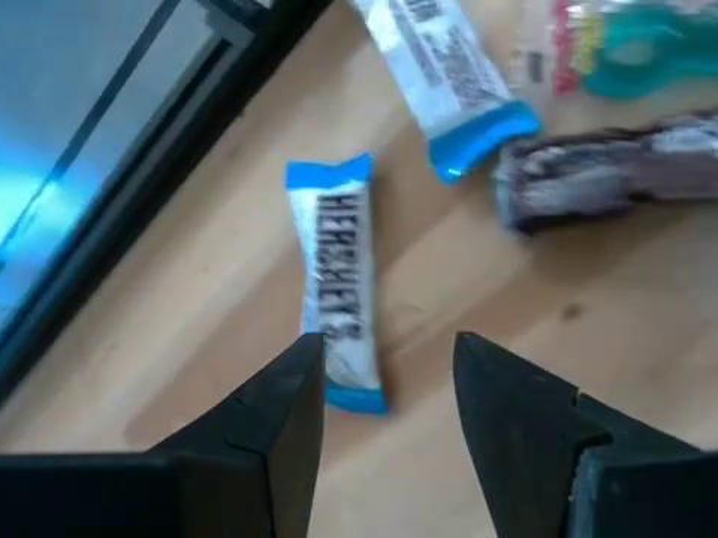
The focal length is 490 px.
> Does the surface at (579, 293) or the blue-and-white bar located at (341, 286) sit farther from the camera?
The blue-and-white bar located at (341, 286) is deeper.
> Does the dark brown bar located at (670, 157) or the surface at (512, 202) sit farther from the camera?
The surface at (512, 202) is deeper.
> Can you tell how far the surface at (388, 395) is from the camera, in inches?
6.9 in from the camera.
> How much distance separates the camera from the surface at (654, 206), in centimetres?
It's 13.8 cm away.
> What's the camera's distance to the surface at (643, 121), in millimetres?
Maybe 140 mm.
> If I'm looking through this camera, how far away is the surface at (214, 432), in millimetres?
About 63 mm from the camera.
